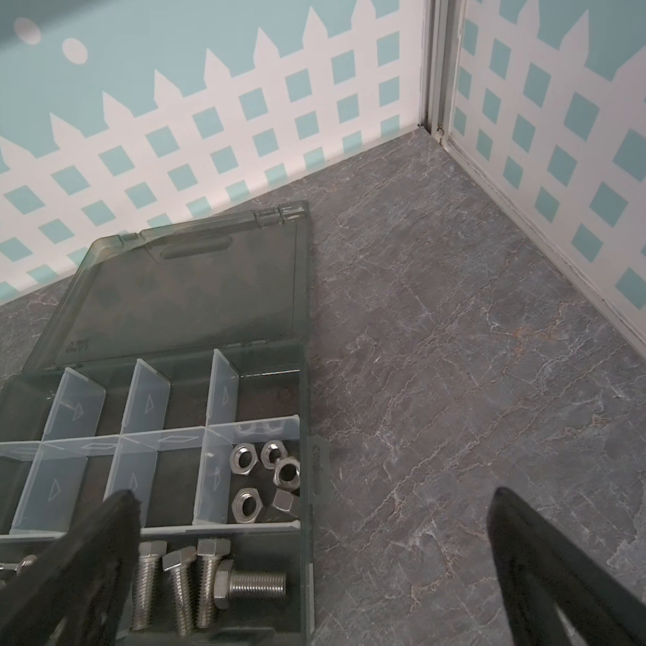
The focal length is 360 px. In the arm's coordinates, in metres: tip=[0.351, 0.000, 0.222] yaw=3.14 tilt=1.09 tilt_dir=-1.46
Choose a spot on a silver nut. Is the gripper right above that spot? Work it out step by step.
Silver nut: pixel (248, 494)
Going straight down, the gripper lands at: (372, 557)
Error right in the picture ~ -0.093 m
Error up in the picture ~ 0.041 m
Picture right, in the arm's axes = (cos(yaw), sin(yaw)) = (cos(3.14), sin(3.14)) = (-1.000, 0.002)
Picture up, in the arm's axes = (-sin(yaw), cos(yaw)) = (-0.002, -1.000)
Move = error right * picture right + error up * picture up = -0.093 * (-1.000, 0.002) + 0.041 * (-0.002, -1.000) = (0.093, -0.041) m
Goal = tip + move = (0.351, 0.000) + (0.093, -0.041) = (0.444, -0.041) m
Distance to move = sqrt(0.093**2 + (-0.041)**2) = 0.102 m
Lined up (within 0.02 m)? 0.102 >= 0.02, so no
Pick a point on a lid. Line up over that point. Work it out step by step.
Lid: pixel (202, 283)
Going straight down, the gripper lands at: (372, 557)
Error right in the picture ~ -0.172 m
Error up in the picture ~ 0.258 m
Picture right, in the arm's axes = (cos(yaw), sin(yaw)) = (cos(3.14), sin(3.14)) = (-1.000, 0.002)
Picture up, in the arm's axes = (-sin(yaw), cos(yaw)) = (-0.002, -1.000)
Move = error right * picture right + error up * picture up = -0.172 * (-1.000, 0.002) + 0.258 * (-0.002, -1.000) = (0.171, -0.258) m
Goal = tip + move = (0.351, 0.000) + (0.171, -0.258) = (0.522, -0.258) m
Distance to move = sqrt(0.171**2 + (-0.258)**2) = 0.310 m
Lined up before the move (within 0.02 m)? 0.310 >= 0.02, so no
